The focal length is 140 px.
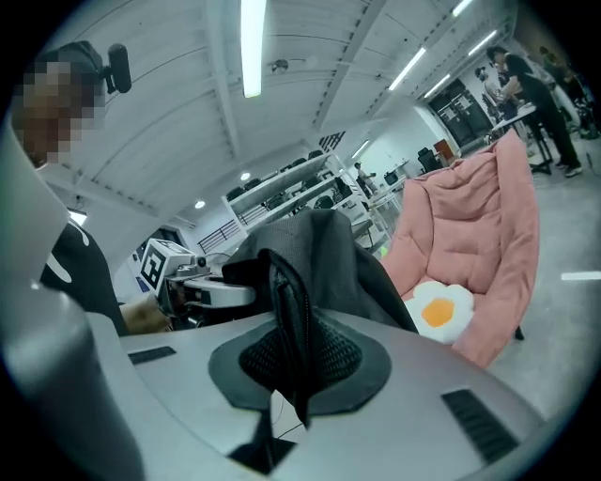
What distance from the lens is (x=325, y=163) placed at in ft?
8.819

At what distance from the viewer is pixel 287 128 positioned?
102.12 inches

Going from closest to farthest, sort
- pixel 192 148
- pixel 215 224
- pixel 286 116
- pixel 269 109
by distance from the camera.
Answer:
1. pixel 192 148
2. pixel 269 109
3. pixel 286 116
4. pixel 215 224

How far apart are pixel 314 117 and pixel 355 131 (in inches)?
111.53

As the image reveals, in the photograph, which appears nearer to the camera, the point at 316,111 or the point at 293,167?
the point at 293,167

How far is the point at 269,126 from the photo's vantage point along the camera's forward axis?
2262mm

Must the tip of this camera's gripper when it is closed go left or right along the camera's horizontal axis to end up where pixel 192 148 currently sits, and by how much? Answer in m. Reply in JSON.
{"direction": "left", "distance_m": 1.692}

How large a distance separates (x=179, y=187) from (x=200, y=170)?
1.746 ft

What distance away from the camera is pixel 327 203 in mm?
2377

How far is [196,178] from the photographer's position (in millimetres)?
2301

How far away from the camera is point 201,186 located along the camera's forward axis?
95.85 inches

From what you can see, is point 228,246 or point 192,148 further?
point 228,246

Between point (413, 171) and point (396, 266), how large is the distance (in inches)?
226.06

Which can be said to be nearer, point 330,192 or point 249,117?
point 249,117

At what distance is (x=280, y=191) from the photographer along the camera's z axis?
266.9cm

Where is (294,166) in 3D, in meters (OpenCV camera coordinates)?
(-0.136, -1.330, 2.410)

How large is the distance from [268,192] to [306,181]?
69.7 centimetres

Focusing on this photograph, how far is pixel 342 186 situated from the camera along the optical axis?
2.266 meters

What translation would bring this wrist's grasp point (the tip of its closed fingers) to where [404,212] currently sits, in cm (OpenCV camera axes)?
(58.2, -20.6, 58.5)

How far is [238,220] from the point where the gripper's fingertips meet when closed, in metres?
2.012

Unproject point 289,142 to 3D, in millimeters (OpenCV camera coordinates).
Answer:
(-271, -2174, 2794)

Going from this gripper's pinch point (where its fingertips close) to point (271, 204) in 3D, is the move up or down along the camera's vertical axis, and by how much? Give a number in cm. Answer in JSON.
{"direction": "up", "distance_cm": 62.9}

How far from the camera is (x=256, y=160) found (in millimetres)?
2737

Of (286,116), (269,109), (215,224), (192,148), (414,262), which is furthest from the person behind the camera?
(215,224)

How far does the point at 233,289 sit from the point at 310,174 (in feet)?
9.811

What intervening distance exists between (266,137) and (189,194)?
2.010m

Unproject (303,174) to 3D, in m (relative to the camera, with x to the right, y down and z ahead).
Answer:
(0.036, -1.264, 2.587)
